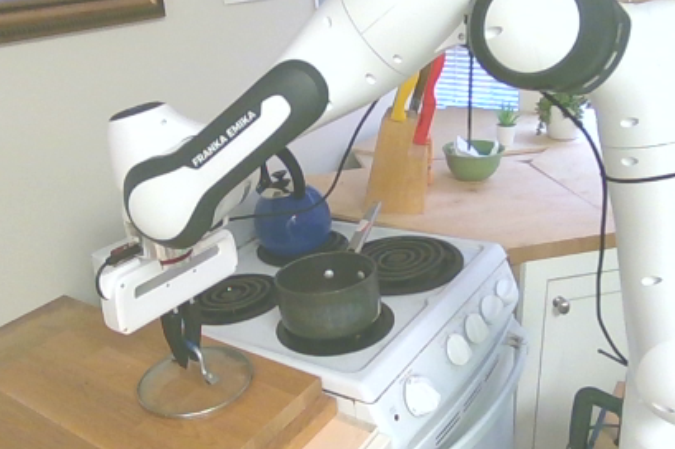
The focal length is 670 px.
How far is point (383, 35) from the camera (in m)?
0.592
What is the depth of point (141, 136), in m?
0.752
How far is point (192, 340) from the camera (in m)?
0.899
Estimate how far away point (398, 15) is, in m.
0.582
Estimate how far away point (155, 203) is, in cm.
66.4
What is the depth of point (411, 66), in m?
0.622
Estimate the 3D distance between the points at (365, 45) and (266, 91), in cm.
10.0
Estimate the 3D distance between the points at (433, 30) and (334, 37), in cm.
9.0
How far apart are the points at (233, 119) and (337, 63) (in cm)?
11.0
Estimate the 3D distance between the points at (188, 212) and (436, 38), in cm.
28.9
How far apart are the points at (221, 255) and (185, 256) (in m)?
0.076
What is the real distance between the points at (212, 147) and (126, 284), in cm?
24.2
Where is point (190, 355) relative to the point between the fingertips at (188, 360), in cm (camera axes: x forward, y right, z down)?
-1.4, 0.5, -0.9
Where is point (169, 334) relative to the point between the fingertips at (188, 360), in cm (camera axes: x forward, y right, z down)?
-3.0, -2.0, -4.0
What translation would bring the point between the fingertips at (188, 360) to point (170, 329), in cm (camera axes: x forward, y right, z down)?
-4.1, -1.5, -4.9
